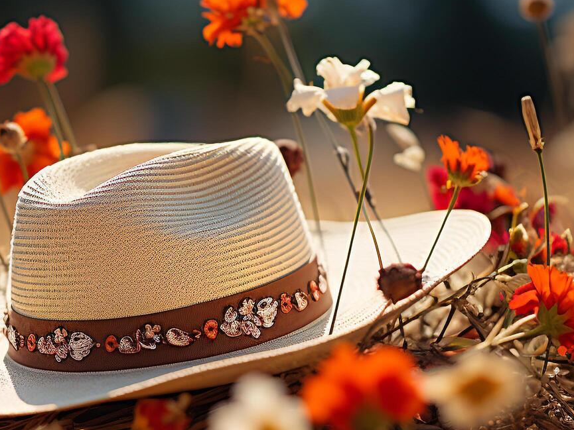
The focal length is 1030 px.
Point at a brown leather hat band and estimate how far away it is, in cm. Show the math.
Location: (171, 328)
Edge pixels: (9, 355), (330, 300)
Size in the image = sqrt((330 - 9)^2 + (355 - 300)^2) = 326 px
Actual size ≈ 18.2 cm
Depth = focal length * actual size / size in the image = 1030 * 18.2 / 326 = 57.5 cm
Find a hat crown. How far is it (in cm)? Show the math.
Location: (154, 228)
Edge pixels: (10, 256), (297, 203)
Size in the image = sqrt((297 - 10)^2 + (256 - 203)^2) = 292 px
Actual size ≈ 16.3 cm
Depth = focal length * actual size / size in the image = 1030 * 16.3 / 292 = 57.5 cm
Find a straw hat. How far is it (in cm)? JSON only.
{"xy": [141, 288], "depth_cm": 56.6}
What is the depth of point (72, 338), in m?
0.588
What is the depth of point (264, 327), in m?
0.574
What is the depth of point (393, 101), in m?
0.529
